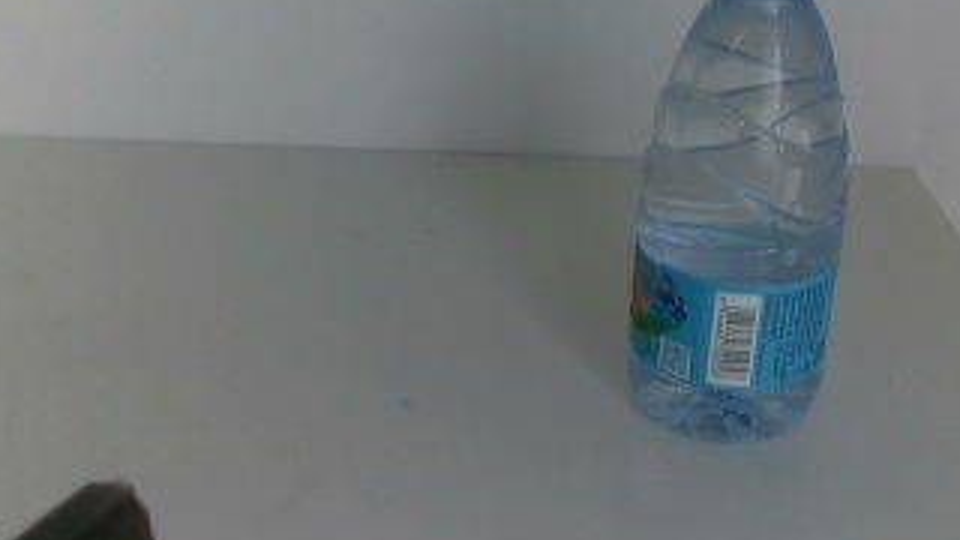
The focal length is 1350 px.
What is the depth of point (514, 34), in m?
0.637
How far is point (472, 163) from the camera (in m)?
0.663
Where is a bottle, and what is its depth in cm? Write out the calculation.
Position in the image: (748, 157)
Edge pixels: (643, 164), (848, 189)
Span in the image = sqrt((848 - 643)^2 + (189 - 164)^2) = 207 px
True span: about 6.4 cm
Distance from the camera = focal length * true span / span in the image = 1350 * 6.4 / 207 = 41.7 cm
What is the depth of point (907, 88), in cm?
65.0
